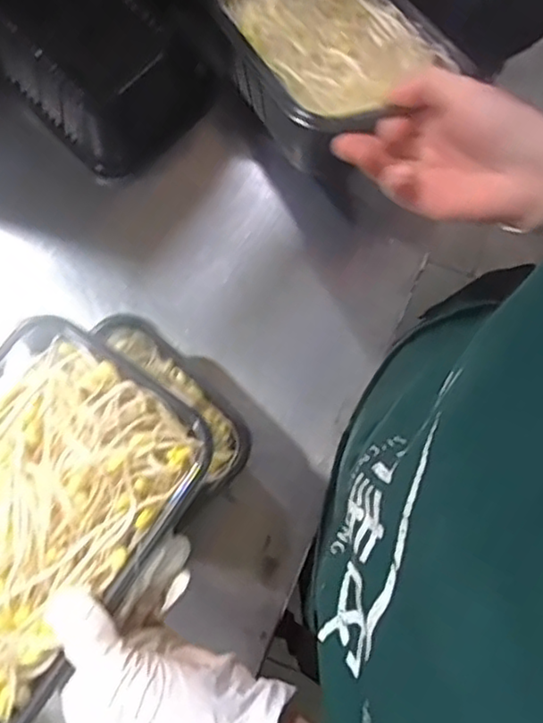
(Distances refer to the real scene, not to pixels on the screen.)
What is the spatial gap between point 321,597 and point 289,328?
20.5 centimetres

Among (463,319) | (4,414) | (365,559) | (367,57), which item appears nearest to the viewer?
(365,559)

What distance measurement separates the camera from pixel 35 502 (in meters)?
0.322

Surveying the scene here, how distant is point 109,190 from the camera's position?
494 mm

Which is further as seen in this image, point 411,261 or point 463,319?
point 411,261

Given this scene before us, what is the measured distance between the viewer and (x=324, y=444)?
0.469 meters

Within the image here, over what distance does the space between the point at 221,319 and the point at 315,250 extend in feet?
0.283

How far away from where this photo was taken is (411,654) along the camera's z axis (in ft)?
0.805

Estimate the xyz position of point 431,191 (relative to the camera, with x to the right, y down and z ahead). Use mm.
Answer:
(91, -97, 375)

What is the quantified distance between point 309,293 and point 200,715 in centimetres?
27.9

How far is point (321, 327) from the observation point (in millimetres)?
472

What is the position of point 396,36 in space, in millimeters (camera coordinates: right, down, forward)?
(79, -206, 414)

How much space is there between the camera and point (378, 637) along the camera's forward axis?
0.264m

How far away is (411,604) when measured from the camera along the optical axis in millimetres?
249

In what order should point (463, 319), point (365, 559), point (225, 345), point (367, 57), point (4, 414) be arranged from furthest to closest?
point (225, 345)
point (463, 319)
point (367, 57)
point (4, 414)
point (365, 559)

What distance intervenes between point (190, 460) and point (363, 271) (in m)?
0.218

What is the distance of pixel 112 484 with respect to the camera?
32.6cm

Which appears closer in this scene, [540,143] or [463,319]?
[540,143]

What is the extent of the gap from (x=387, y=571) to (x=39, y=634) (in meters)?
0.171

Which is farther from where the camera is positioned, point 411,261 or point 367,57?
point 411,261

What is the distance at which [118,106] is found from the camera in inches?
18.17

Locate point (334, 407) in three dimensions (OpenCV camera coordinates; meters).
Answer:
(0.045, 0.032, 0.474)

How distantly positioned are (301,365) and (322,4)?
0.241 m
